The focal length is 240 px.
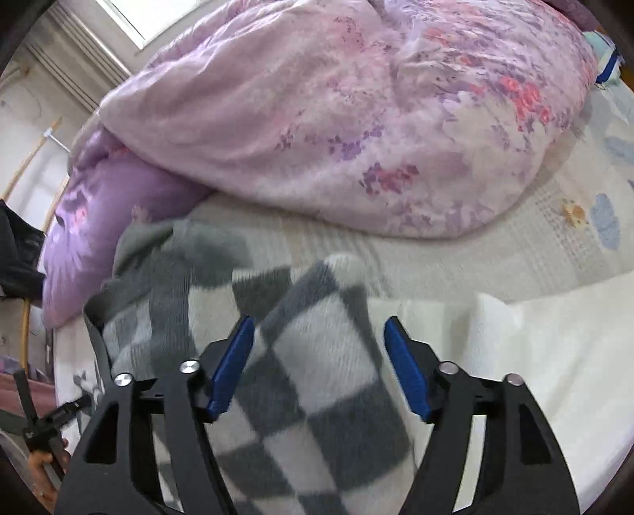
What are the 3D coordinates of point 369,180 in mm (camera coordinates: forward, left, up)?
(179, -39, 63)

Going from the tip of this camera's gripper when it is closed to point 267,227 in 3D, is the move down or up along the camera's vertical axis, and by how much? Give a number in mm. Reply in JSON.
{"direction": "up", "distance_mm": 69}

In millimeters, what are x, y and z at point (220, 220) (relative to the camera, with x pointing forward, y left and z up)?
(247, 107, 45)

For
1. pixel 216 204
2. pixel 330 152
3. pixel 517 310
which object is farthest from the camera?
pixel 216 204

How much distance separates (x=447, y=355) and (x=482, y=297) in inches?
1.74

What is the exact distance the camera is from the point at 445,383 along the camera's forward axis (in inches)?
2.64

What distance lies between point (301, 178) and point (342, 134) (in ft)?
0.166

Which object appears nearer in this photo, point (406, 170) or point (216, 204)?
point (406, 170)

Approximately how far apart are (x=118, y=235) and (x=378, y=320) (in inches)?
14.63

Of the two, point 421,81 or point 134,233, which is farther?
point 134,233

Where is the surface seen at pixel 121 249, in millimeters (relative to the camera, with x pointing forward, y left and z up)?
(253, 268, 18)

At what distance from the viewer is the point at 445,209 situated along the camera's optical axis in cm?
17.3

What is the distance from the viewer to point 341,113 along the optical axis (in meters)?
0.174

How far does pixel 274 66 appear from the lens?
0.611 ft

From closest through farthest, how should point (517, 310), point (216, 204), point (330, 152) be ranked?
point (517, 310) → point (330, 152) → point (216, 204)

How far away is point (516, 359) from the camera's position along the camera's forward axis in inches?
4.38

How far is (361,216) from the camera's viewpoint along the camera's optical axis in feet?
0.625

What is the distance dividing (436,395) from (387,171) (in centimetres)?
15.7

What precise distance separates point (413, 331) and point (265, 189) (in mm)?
170

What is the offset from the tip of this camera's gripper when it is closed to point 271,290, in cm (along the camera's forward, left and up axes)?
(5.1, 3.7, 1.6)

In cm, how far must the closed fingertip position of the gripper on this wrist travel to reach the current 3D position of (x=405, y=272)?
7.7

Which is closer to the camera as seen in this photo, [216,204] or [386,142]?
[386,142]

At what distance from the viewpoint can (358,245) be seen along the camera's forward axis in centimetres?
18.8

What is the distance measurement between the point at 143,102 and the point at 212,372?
34.5cm

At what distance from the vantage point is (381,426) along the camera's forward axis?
104 mm

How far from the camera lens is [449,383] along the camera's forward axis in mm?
66

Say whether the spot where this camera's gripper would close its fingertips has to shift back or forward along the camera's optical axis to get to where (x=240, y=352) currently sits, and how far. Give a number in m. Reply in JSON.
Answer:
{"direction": "back", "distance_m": 0.032}
